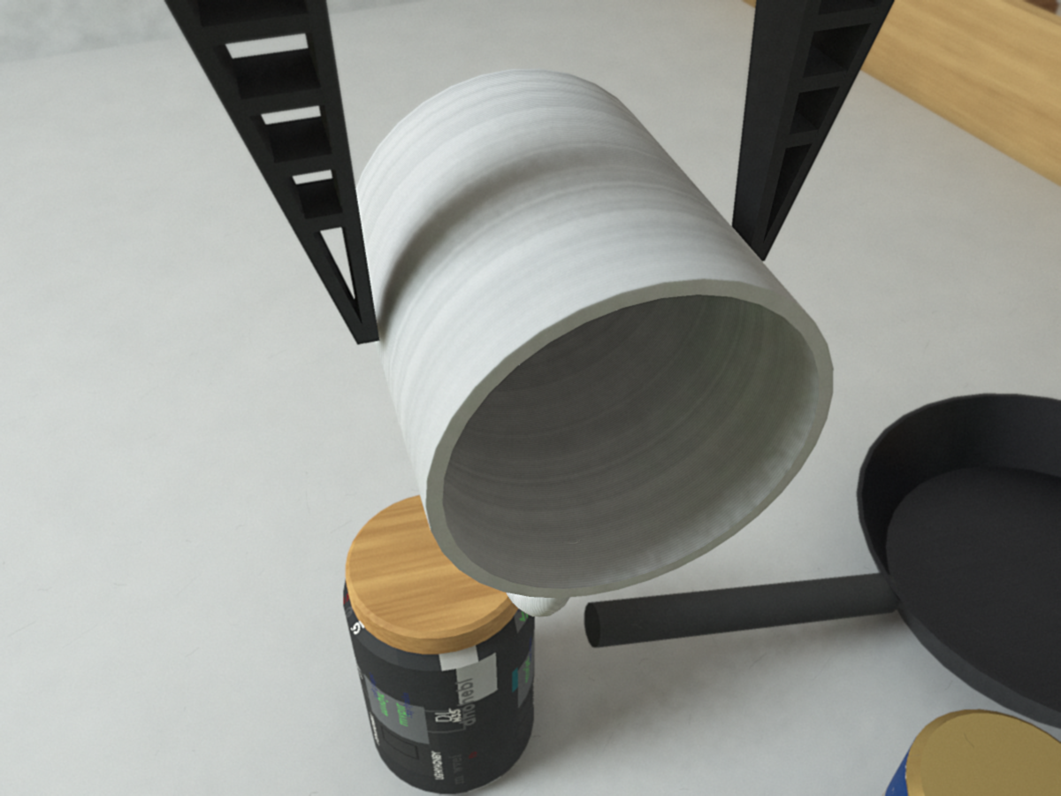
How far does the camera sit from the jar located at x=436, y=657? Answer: 37.3 centimetres.
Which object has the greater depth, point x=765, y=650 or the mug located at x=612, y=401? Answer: Point x=765, y=650.
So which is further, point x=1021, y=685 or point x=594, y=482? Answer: Point x=1021, y=685.
